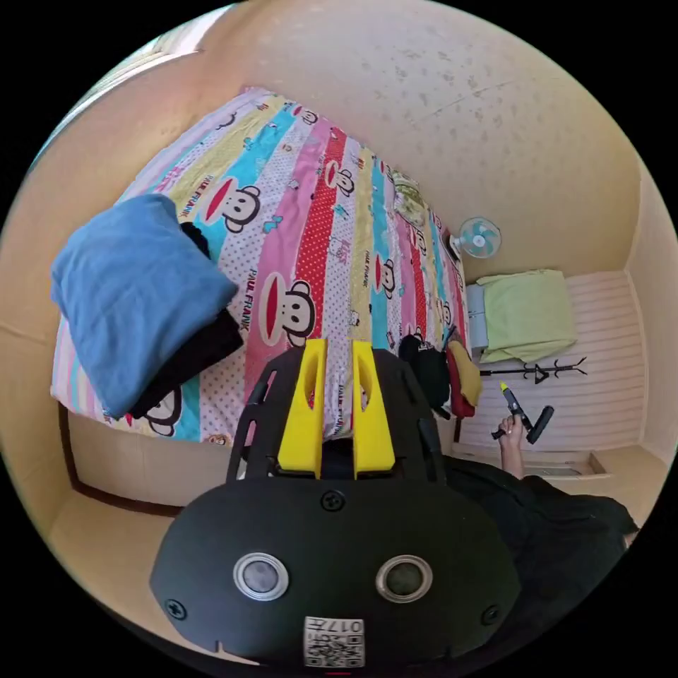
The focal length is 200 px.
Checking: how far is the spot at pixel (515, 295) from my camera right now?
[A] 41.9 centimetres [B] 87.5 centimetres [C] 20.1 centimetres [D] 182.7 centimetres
[D] 182.7 centimetres

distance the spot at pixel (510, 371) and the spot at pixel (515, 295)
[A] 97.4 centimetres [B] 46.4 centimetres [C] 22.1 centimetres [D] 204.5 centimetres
[A] 97.4 centimetres

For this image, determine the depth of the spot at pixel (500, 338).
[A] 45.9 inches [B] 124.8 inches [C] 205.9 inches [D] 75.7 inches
[D] 75.7 inches

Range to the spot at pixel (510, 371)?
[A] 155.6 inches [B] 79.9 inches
[B] 79.9 inches

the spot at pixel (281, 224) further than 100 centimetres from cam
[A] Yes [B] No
[B] No

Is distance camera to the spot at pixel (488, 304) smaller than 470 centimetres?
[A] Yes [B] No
[A] Yes

